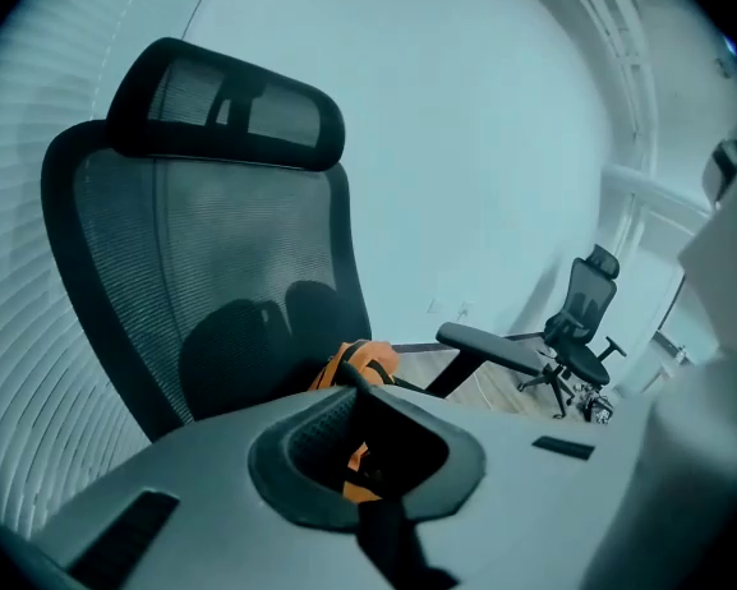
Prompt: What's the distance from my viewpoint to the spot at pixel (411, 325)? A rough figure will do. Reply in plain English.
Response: Maybe 1.12 metres.

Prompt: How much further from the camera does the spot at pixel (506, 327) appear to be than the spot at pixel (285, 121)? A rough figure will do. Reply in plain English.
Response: 1.29 metres.

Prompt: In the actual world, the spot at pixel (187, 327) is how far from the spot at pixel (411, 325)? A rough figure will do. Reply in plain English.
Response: Somewhere around 1.06 metres.

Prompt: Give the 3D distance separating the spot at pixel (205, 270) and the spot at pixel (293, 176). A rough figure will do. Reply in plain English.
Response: Around 0.22 metres.

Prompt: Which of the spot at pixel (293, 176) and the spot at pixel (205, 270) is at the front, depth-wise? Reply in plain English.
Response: That's the spot at pixel (205, 270).

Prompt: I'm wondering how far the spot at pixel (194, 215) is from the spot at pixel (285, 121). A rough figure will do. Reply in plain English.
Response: My estimate is 0.21 metres.

